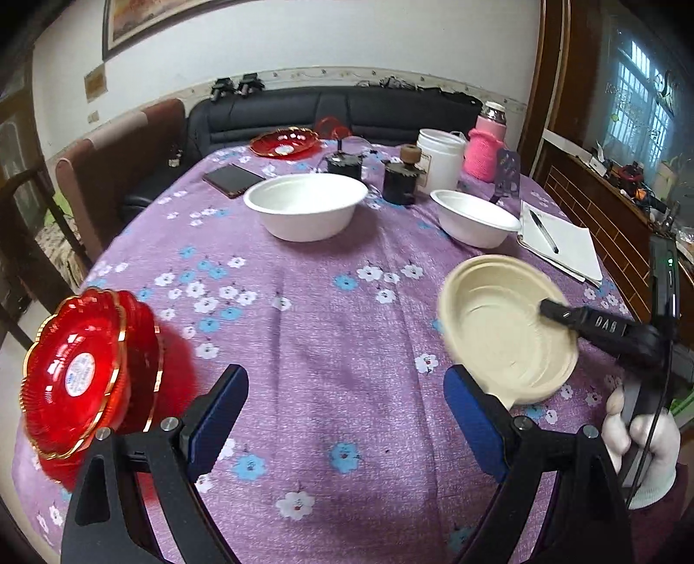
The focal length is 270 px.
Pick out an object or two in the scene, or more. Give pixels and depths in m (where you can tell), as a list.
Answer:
- notepad [564, 243]: 0.352 m
- large white bowl [306, 205]
- table [330, 330]: 0.241 m
- smaller white bowl [476, 217]

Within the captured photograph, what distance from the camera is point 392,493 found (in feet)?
0.48

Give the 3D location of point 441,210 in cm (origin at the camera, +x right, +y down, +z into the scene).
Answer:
(12.2, -10.6, 31.7)

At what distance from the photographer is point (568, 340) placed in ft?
0.62

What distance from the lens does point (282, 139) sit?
58.3 cm

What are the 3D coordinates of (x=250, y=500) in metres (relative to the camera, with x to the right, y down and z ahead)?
(-0.067, 0.145, 0.136)

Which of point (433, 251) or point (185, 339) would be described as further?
point (433, 251)

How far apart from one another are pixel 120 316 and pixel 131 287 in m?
0.15

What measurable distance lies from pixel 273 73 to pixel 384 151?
127.3cm

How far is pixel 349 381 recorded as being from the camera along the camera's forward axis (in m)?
0.21

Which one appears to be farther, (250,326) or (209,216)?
(209,216)

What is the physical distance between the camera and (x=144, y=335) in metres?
0.16

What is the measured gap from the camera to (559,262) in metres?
0.32

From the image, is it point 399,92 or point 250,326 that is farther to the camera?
point 399,92

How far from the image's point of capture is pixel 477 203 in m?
0.35

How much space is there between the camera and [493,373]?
195mm

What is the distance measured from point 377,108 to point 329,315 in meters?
1.37

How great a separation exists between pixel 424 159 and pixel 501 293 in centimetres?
26.5
